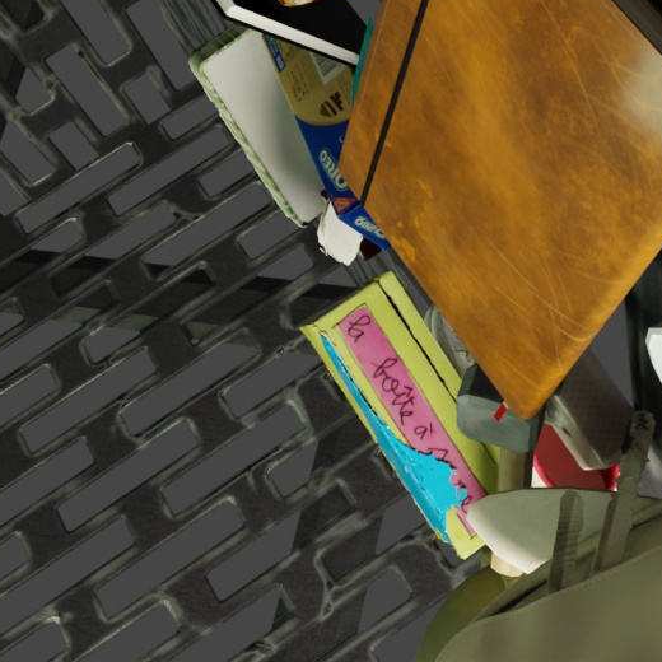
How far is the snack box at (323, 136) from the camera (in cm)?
81.5
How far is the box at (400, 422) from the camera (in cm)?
94.4
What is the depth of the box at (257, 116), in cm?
112.9
